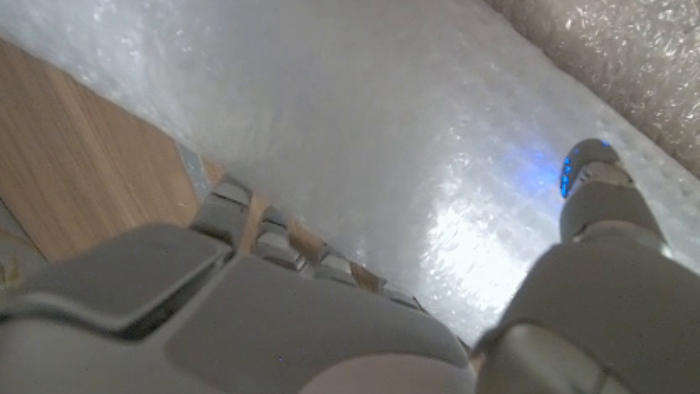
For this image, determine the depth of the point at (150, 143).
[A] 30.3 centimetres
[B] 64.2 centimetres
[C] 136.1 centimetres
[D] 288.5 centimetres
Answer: A
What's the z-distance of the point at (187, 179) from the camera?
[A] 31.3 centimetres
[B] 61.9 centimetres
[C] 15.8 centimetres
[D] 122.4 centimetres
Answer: A
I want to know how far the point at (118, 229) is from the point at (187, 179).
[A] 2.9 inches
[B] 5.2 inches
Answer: B
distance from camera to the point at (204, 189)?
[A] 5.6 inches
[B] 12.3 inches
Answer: B
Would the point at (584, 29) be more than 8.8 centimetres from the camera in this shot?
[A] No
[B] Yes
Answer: B
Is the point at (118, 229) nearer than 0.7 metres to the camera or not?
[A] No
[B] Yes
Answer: B
